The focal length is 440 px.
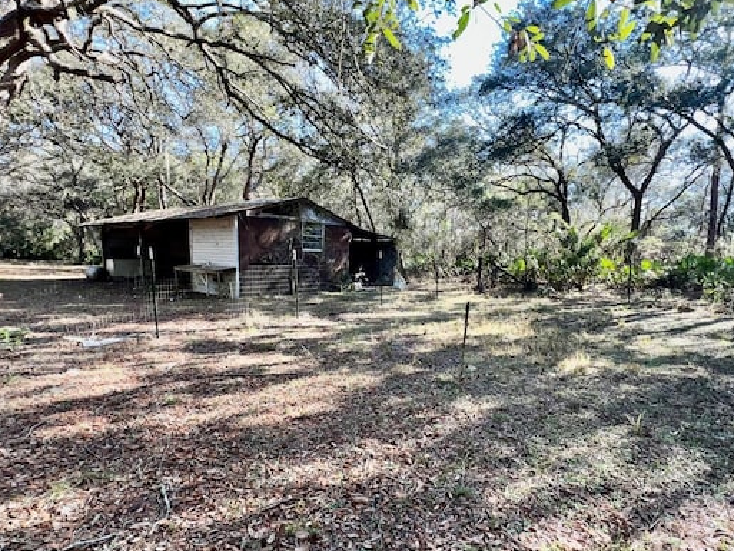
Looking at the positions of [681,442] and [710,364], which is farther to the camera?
[710,364]

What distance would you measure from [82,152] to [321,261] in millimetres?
9569

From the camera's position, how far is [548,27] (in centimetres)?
1129

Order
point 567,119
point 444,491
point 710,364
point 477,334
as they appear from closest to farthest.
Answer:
point 444,491 → point 710,364 → point 477,334 → point 567,119

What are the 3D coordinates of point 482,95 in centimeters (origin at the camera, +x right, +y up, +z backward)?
(371, 569, -1396)

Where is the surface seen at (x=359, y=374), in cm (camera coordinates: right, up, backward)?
(-7, -121, -531)

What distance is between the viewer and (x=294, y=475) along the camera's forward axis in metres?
2.91

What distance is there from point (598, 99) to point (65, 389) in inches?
505

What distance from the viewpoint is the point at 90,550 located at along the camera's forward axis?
2.20 metres

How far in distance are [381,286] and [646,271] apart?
869 centimetres

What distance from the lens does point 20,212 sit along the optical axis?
2624 cm

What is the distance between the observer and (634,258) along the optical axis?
48.9ft

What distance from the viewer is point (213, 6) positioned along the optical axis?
7.28 m

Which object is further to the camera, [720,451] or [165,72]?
[165,72]

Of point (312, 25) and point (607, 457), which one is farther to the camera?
point (312, 25)

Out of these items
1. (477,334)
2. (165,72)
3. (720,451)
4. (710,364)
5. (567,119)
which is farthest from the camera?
(567,119)

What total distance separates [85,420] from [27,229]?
29697mm

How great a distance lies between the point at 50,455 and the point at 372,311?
7735mm

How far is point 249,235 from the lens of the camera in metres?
12.7

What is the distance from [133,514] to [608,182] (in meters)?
24.6

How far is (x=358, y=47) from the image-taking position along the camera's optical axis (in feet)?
19.3

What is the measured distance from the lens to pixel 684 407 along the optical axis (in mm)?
4199

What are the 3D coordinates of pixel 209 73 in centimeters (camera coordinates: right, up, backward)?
(-312, 402, -928)
